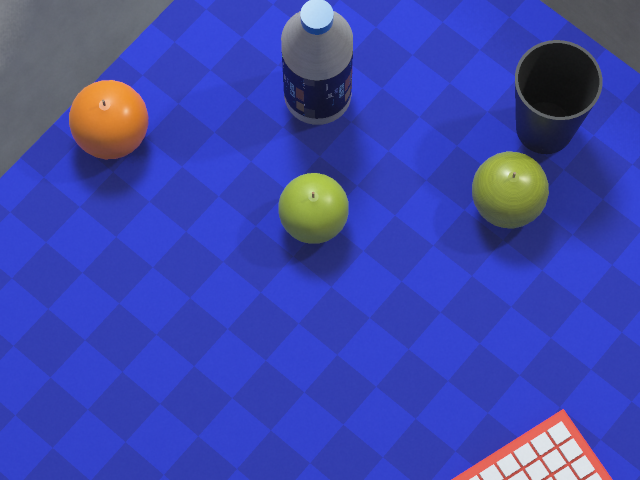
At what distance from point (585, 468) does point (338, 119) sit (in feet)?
1.389

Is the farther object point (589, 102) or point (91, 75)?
point (91, 75)

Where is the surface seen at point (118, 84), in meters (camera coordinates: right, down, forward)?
(-0.195, -0.151, 1.752)

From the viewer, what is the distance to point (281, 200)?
172.7 centimetres

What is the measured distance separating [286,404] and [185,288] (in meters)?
0.151

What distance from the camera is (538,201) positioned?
5.634ft

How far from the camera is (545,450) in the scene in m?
1.674

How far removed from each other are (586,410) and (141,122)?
0.506 metres

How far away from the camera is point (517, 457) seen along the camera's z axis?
1.672m

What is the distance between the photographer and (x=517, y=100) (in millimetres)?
1710

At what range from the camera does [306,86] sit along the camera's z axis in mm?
1720

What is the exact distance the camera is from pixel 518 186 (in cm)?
170.8

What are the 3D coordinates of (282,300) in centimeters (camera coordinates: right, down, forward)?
(-3.6, 5.8, 174.1)

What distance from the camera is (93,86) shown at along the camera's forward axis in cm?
174.9

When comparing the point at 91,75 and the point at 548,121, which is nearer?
the point at 548,121

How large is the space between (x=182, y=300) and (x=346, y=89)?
259 mm

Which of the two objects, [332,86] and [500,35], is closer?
[332,86]
